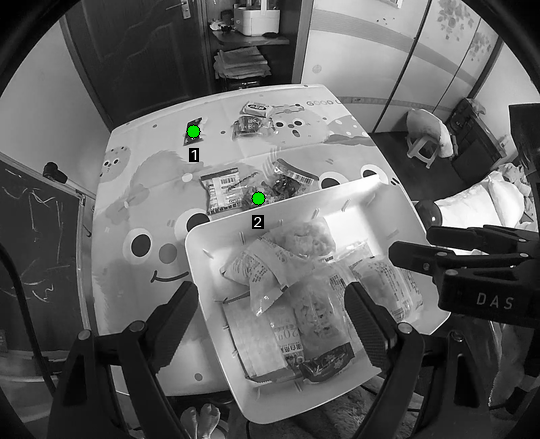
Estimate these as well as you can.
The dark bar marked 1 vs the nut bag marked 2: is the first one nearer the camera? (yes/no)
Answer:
no
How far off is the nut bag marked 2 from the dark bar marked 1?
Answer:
25.4 centimeters or so.
